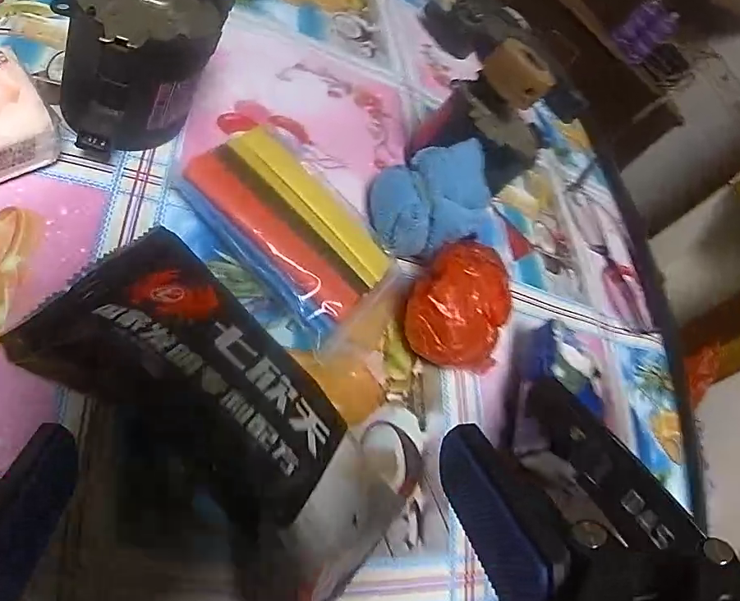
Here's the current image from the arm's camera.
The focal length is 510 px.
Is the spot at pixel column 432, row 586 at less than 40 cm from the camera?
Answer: yes
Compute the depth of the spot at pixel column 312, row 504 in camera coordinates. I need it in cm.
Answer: Estimated at 12.4 cm.
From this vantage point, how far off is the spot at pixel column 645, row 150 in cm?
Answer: It's roughly 151.4 cm from the lens.
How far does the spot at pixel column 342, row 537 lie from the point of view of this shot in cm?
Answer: The camera is 12.8 cm from the spot at pixel column 342, row 537.
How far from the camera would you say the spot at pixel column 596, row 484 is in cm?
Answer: It's roughly 15.0 cm from the lens.
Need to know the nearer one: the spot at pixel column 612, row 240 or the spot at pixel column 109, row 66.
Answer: Closer: the spot at pixel column 109, row 66
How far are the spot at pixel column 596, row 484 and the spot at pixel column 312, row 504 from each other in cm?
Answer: I'd say 9.6 cm.
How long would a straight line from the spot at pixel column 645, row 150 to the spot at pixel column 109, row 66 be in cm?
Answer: About 178.7 cm.
